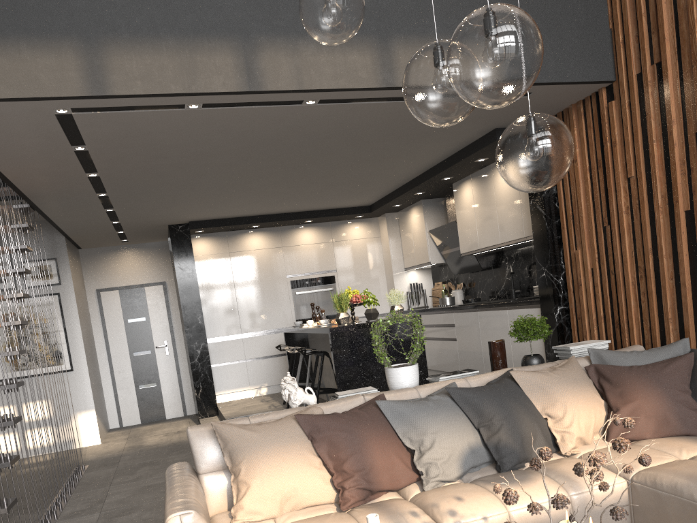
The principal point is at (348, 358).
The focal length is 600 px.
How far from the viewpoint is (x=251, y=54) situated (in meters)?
3.49

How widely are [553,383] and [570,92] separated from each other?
2.37 m

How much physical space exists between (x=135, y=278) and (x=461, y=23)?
812 cm

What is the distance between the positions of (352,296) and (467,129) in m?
1.82

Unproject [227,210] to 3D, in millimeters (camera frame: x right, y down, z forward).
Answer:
(-1459, -1774, 7156)

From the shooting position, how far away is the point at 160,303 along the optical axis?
8.90 meters

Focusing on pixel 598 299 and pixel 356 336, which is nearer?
pixel 598 299

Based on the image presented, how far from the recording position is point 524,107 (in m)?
4.59

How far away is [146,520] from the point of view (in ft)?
14.0

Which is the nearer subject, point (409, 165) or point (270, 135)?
point (270, 135)

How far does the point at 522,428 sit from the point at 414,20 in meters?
2.63

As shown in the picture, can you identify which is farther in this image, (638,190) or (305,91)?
(638,190)

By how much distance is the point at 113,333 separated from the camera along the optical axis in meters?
8.73

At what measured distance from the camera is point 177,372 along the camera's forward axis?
903cm

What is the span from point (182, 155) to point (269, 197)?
7.07 feet

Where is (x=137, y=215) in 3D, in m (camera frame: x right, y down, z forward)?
(-2.38, -1.61, 6.70)

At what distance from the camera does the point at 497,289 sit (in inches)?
277

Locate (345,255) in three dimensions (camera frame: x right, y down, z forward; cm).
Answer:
(-4, -149, 861)

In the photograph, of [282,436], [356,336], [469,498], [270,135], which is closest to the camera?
[469,498]

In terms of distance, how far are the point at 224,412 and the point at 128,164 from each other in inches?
135

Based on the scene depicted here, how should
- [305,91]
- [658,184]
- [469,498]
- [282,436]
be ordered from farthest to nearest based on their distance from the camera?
[658,184], [305,91], [282,436], [469,498]

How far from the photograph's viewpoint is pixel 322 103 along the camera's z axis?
3.89 meters

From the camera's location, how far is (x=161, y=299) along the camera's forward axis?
29.2ft
